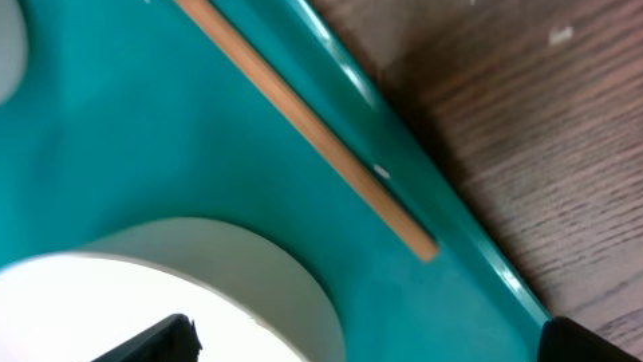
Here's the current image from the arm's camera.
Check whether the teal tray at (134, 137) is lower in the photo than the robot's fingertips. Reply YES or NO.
NO.
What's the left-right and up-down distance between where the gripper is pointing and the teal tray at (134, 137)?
Left: 7.7 centimetres / up: 2.5 centimetres.
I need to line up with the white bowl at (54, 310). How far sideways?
Left: 9.8 centimetres.
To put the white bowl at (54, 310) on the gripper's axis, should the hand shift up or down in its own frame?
Down.
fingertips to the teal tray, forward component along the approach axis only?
~6.3 centimetres.
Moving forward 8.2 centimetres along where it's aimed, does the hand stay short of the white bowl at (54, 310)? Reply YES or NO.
NO.
